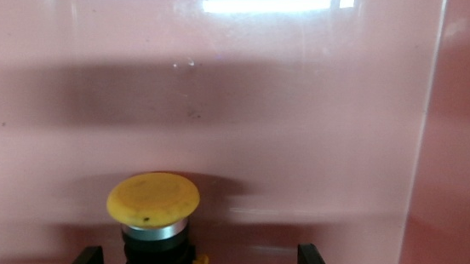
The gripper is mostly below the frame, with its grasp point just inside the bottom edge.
I need to move sideways to line up with the button located at column 153, row 257, and the move is 2.0cm left.
The button located at column 153, row 257 is at a depth of 14.4cm.
